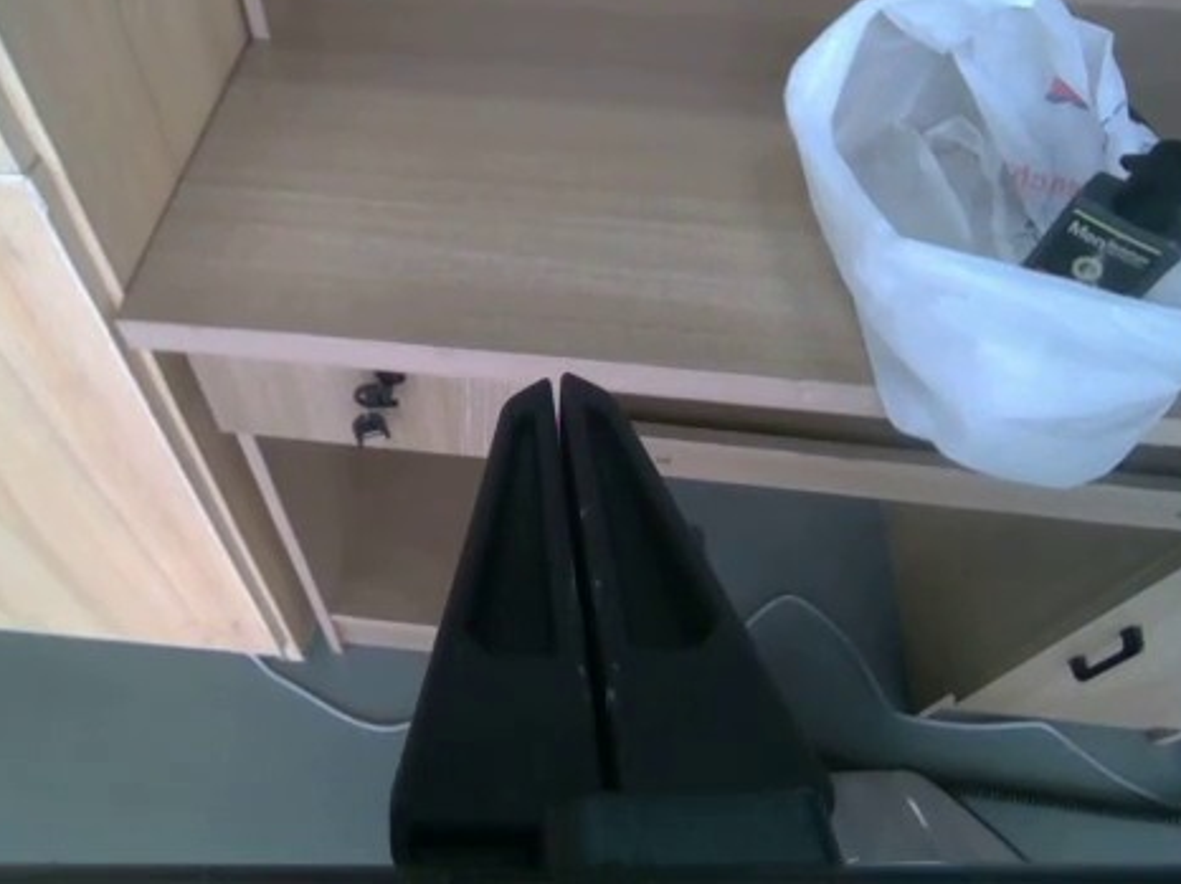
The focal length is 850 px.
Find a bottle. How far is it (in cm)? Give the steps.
Location: (1123, 229)
Endpoints: (1089, 183), (1176, 261)
Span in pixels = sqrt((1176 - 1089)**2 + (261 - 183)**2) = 117 px
True span ~ 5.7 cm
Depth = focal length * true span / span in pixels = 850 * 5.7 / 117 = 41.4 cm
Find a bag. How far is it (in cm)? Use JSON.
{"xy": [956, 97], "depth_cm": 57.5}
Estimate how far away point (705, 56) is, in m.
0.669
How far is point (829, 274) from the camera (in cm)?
53.5
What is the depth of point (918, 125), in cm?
58.5
